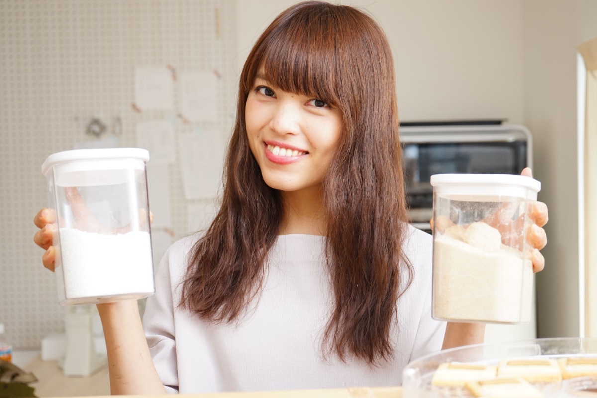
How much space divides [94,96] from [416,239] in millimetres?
2117

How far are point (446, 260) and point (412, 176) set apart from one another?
5.62 feet

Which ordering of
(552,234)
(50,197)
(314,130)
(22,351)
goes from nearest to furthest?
1. (50,197)
2. (314,130)
3. (552,234)
4. (22,351)

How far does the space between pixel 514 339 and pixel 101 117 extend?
2.08 m

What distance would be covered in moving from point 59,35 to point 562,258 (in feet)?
8.04

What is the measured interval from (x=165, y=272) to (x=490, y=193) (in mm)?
674

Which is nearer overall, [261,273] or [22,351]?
[261,273]

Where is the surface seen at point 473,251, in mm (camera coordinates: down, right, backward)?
(57, 190, -608)

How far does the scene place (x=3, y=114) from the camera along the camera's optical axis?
269cm

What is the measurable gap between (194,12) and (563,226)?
74.7 inches

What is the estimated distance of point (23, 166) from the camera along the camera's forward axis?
8.77 ft

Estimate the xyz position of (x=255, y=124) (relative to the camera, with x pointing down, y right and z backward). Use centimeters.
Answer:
(-12, -7, -93)

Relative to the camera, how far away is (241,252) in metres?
1.04

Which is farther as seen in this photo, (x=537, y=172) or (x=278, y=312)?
(x=537, y=172)

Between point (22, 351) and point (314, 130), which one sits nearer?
point (314, 130)

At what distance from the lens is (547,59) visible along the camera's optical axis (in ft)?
7.57

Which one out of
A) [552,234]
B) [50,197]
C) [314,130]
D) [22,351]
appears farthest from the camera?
[22,351]

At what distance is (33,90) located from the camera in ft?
8.84

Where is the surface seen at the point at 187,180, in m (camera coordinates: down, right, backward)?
(-0.09, -0.54, -2.72)

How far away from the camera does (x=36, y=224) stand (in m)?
0.69

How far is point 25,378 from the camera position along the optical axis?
750 mm

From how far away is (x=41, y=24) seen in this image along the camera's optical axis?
2695 millimetres

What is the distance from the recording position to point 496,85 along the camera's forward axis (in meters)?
2.65
